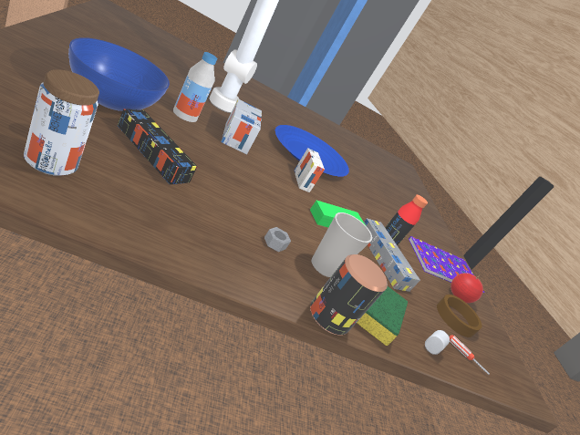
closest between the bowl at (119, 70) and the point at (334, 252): point at (334, 252)
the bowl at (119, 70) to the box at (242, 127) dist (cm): 28.4
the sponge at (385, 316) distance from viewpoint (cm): 71.2
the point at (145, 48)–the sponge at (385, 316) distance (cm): 97.6
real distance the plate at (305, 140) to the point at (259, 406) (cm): 78.1
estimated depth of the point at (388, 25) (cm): 235.8
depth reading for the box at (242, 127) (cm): 96.7
